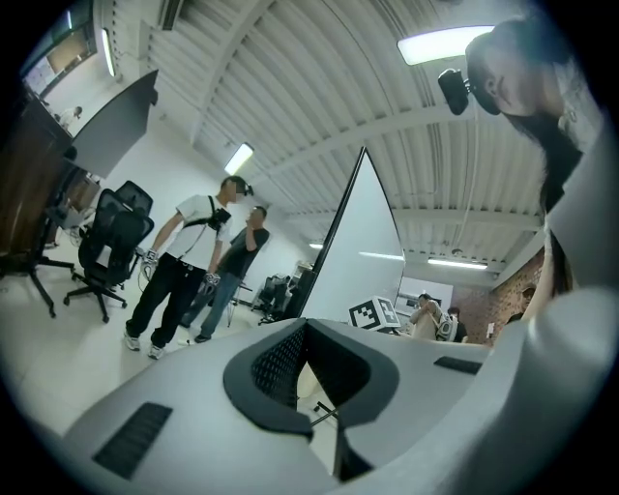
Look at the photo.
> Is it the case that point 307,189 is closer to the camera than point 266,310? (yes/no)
yes
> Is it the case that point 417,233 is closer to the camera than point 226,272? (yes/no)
no
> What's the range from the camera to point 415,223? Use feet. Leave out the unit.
8.4
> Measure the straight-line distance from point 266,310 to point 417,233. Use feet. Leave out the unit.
14.0
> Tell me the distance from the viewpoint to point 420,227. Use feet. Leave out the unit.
8.4
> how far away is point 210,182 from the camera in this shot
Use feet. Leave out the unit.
9.4
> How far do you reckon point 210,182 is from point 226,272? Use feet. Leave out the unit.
8.7
